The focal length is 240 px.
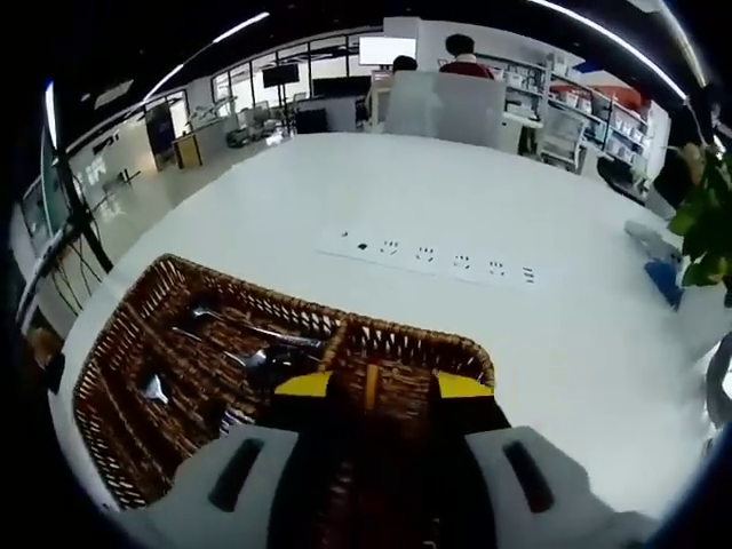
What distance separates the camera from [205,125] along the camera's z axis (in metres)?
3.143

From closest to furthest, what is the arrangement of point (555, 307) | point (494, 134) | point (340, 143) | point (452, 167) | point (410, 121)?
point (555, 307)
point (452, 167)
point (340, 143)
point (494, 134)
point (410, 121)

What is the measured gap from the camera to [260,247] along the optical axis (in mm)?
284

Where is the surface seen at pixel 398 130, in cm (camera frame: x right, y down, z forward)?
(7.4, -53.3, 83.8)

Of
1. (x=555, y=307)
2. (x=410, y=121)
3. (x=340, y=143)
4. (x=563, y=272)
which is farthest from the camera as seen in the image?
(x=410, y=121)

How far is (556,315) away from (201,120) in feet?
19.057

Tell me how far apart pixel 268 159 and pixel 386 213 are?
0.446 meters

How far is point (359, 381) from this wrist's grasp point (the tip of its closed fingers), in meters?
0.048

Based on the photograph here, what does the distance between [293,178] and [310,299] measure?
32.1 cm

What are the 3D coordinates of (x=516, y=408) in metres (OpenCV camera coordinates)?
(0.108, 0.113, 0.144)

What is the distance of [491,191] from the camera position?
1.323ft

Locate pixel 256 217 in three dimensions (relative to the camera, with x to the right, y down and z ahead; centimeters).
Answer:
(-19.3, -7.7, 33.9)

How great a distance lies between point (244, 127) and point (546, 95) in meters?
5.924

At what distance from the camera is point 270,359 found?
161 mm

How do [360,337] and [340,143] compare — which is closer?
[360,337]

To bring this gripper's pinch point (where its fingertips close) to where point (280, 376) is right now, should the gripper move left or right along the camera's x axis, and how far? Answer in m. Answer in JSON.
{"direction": "left", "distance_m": 0.084}

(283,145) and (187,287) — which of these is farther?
(283,145)

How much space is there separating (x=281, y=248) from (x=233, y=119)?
215.44 inches

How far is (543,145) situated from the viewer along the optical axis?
1753 mm

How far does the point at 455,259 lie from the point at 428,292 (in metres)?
0.062

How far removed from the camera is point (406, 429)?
0.132 metres

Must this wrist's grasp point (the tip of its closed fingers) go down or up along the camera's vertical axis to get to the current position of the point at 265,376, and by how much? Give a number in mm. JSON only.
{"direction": "down", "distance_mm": 27}

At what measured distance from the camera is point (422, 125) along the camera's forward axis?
79.4 centimetres

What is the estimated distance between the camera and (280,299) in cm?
16.2

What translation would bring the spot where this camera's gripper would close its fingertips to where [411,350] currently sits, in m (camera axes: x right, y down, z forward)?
(0.011, 0.003, 0.032)

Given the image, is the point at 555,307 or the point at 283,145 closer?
the point at 555,307

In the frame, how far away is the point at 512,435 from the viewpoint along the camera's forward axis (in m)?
0.052
